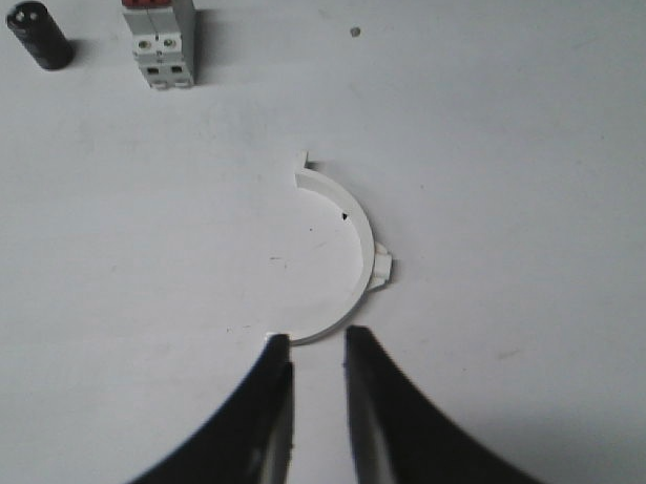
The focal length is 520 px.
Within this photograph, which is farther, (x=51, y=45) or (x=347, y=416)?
(x=51, y=45)

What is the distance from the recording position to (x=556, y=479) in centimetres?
30.9

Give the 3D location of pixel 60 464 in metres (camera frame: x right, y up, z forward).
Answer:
(-0.155, -0.131, 0.309)

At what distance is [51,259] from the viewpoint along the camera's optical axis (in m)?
0.353

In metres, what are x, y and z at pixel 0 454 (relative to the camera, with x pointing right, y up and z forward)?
(-0.192, -0.126, 0.310)

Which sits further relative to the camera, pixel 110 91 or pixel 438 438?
pixel 110 91

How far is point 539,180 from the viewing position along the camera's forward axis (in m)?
0.377

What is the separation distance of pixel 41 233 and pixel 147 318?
10.0cm

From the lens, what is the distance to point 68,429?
0.316m

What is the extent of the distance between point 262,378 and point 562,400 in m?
0.290

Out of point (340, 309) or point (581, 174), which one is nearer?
point (340, 309)

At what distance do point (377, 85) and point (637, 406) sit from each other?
0.919ft

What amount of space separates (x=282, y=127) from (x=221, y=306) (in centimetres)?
14.3

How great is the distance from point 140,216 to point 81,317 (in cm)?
7.7

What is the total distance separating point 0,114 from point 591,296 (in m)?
0.446

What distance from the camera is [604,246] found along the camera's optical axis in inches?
14.17

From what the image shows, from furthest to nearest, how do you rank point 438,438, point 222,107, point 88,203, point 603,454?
point 222,107, point 88,203, point 603,454, point 438,438

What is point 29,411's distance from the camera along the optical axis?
1.046 ft

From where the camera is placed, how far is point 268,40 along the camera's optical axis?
419mm

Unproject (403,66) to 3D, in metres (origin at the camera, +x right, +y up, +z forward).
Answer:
(0.064, 0.140, 0.411)

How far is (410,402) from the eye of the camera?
0.272 feet

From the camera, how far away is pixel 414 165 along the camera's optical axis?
14.98 inches

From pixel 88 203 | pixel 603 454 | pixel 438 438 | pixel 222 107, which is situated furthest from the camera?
pixel 222 107
